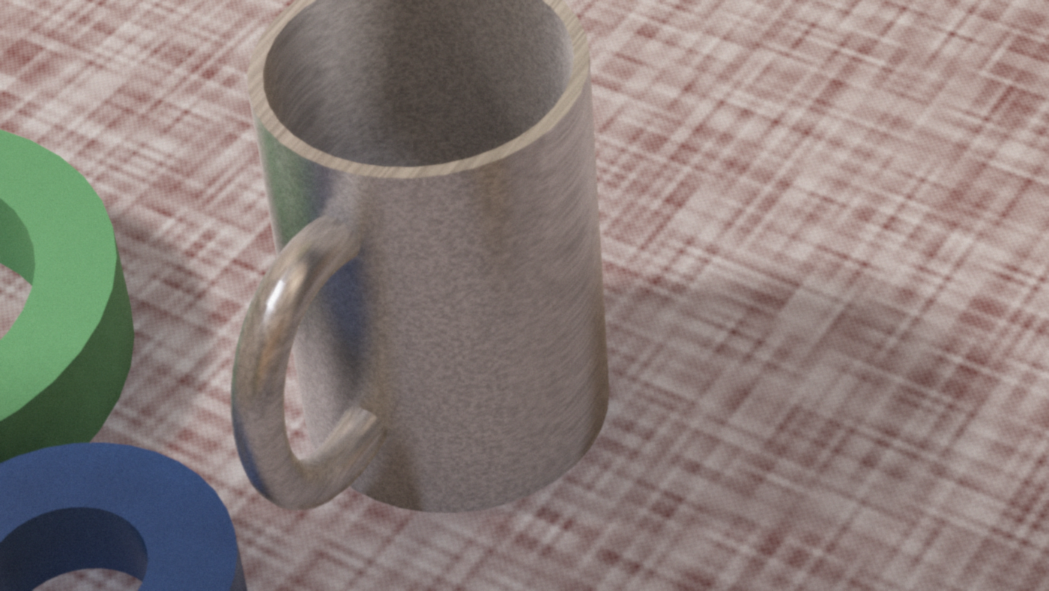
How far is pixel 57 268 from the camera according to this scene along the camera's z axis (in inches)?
23.08

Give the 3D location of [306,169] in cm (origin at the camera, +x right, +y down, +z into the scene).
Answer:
(-4.0, -2.3, 50.4)

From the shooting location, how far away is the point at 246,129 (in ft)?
2.142

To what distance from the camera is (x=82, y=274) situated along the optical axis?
1.917 feet

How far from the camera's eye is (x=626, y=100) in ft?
2.138

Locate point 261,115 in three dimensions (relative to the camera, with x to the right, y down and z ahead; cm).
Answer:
(-5.0, -3.4, 51.2)

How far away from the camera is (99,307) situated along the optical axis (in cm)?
57.7

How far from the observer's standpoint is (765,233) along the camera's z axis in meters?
0.615

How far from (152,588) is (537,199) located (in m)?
0.107

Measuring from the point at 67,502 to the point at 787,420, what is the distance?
0.494 feet

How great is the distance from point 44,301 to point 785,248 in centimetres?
16.5

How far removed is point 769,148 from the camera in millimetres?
636

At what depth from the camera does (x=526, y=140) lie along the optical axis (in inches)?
19.76

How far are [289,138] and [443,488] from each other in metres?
0.089

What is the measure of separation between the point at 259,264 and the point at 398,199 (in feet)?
0.407

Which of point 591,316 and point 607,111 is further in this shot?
point 607,111

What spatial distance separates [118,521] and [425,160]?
101mm

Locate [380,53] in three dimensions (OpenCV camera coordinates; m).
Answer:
(-0.029, -0.049, 0.554)

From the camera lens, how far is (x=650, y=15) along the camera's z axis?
674 millimetres
